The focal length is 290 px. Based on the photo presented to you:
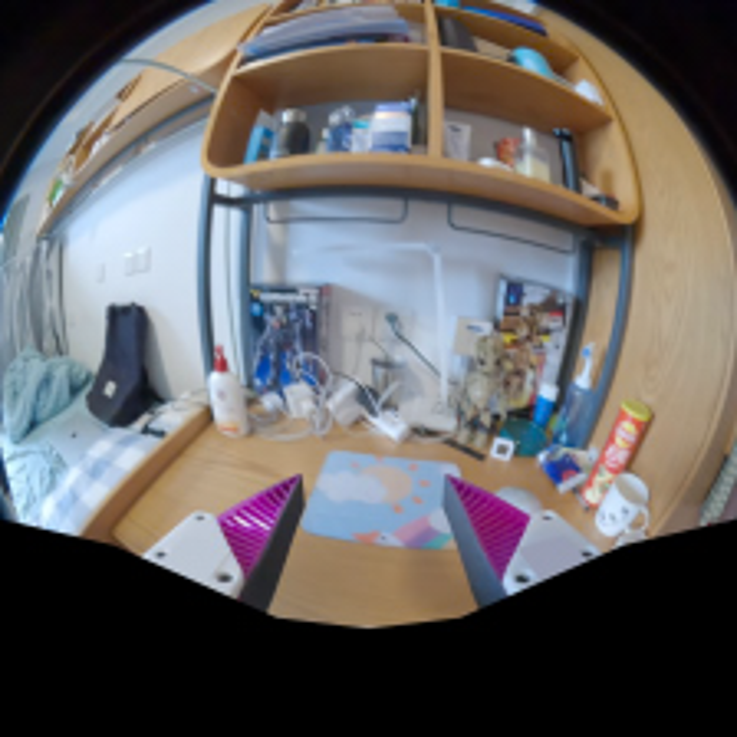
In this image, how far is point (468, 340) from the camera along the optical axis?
2.108 ft

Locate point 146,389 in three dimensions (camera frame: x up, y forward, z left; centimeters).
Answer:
(-8.7, 86.6, 86.8)

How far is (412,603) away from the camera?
261mm

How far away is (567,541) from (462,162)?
17.94 inches

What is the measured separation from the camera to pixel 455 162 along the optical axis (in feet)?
1.09

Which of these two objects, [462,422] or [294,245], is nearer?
[462,422]

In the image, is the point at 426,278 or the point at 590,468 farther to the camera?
the point at 426,278

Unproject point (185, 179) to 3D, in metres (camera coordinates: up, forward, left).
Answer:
(0.589, 0.602, 0.573)

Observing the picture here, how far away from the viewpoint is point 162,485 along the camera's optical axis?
0.40m

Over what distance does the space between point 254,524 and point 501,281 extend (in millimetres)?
661

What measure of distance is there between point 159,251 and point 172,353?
1.178 ft

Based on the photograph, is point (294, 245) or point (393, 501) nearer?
point (393, 501)

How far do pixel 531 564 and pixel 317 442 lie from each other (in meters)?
0.55

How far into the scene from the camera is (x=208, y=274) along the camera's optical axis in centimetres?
49.9

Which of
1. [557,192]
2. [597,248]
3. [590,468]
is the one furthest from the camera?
[597,248]

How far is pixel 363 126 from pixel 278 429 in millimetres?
644

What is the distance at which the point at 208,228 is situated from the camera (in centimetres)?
46.4

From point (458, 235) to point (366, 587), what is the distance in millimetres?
710

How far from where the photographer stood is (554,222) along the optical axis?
44.3 centimetres

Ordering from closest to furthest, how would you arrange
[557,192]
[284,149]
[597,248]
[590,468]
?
1. [557,192]
2. [284,149]
3. [590,468]
4. [597,248]

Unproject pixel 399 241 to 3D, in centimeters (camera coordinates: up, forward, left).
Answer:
(29.9, 63.7, -7.3)

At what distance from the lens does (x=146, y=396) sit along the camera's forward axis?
2.760ft

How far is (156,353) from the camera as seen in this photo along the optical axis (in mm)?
838
